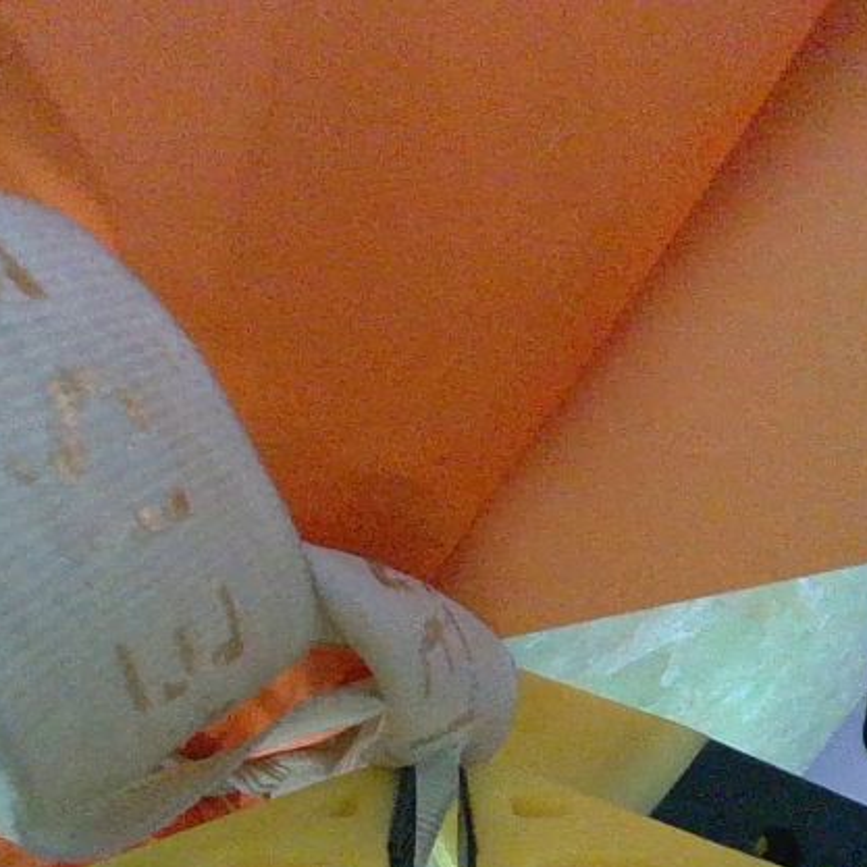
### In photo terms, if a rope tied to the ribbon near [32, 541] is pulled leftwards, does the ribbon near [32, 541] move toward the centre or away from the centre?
Away from the centre

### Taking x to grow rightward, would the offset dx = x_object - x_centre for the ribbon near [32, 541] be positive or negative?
Negative

